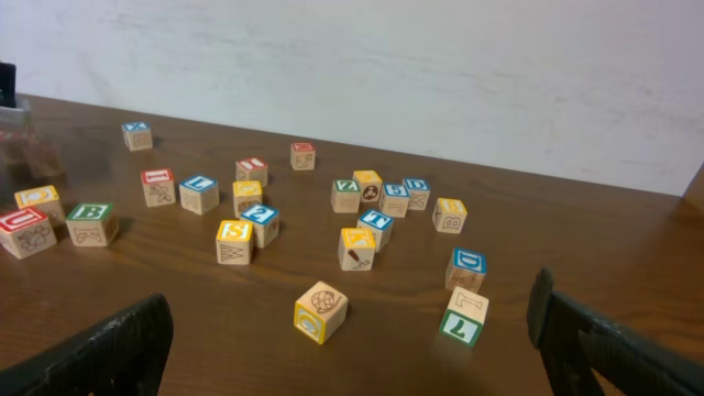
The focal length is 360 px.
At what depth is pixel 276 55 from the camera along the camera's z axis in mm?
559

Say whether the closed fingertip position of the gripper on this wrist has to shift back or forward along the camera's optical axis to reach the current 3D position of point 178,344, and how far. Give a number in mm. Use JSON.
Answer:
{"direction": "forward", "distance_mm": 165}

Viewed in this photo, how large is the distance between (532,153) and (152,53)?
0.651 meters

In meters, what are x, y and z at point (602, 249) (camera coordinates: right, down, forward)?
(0.319, 0.066, 0.444)

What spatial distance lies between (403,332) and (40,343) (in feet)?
0.871

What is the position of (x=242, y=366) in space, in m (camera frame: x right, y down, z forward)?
(-0.075, 0.121, 0.252)

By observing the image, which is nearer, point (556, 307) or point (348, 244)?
point (556, 307)

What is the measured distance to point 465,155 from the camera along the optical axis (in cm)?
61.9

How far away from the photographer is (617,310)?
1.156 feet

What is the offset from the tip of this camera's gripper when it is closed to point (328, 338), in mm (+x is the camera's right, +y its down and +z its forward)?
(-16, 77, 187)

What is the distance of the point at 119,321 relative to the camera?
0.076 m

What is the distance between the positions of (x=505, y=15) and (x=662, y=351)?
1.819ft

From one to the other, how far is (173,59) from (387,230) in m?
0.458

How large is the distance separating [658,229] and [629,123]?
17.7 centimetres

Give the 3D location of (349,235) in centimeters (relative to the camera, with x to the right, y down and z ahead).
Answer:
(0.1, 3.8, 34.7)

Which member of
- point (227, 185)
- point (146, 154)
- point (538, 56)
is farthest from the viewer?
point (538, 56)

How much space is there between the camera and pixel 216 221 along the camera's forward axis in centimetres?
38.9

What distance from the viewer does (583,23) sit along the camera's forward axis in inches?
19.91

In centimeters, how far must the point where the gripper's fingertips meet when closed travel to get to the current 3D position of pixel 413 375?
20.0

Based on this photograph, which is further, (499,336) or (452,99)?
(452,99)

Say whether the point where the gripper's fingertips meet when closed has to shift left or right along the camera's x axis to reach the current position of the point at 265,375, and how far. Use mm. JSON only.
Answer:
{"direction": "left", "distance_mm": 58}

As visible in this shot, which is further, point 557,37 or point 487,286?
point 557,37

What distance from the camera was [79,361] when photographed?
2.49 inches

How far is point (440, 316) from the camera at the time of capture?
12.43 inches

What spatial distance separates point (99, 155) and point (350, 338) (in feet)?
1.395

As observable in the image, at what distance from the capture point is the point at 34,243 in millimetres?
311

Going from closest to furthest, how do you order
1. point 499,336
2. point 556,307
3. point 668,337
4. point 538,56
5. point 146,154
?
point 556,307, point 499,336, point 668,337, point 146,154, point 538,56
